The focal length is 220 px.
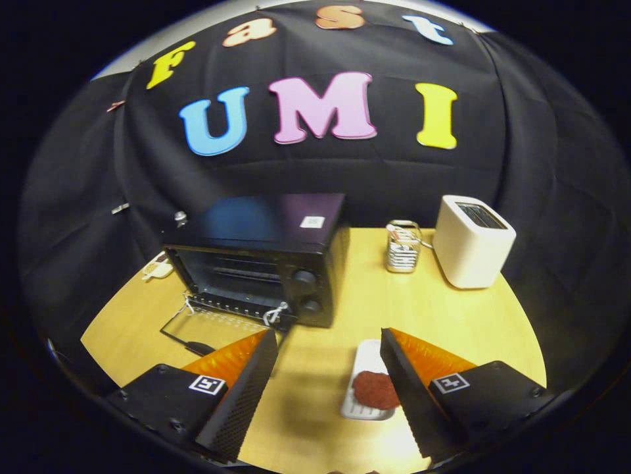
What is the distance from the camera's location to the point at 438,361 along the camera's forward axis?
8.0cm

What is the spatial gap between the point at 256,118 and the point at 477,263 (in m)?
0.847

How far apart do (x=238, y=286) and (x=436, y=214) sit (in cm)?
76.1

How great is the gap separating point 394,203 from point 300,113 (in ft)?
1.692

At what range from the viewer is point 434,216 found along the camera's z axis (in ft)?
2.520

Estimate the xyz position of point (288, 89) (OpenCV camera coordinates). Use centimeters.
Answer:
(-10.8, -60.2, 59.1)

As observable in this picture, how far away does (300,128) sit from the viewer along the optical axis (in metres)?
0.672

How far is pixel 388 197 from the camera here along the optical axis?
76.0cm

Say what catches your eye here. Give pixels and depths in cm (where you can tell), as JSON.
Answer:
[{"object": "soft reddish patty", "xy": [375, 389]}, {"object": "small white ribbed tray", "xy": [365, 359], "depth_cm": 23.8}, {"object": "black toaster oven", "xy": [257, 264]}]

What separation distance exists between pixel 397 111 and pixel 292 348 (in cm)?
82.9

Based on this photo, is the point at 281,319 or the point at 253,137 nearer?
the point at 281,319

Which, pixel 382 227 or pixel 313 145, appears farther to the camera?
pixel 382 227

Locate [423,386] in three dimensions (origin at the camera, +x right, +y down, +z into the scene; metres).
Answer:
(0.045, 0.073, 0.061)

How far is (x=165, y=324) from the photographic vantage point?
366 millimetres

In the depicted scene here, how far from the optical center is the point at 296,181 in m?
0.777

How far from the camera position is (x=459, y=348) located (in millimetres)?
244

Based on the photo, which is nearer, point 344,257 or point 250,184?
point 344,257

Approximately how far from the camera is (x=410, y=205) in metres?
0.761
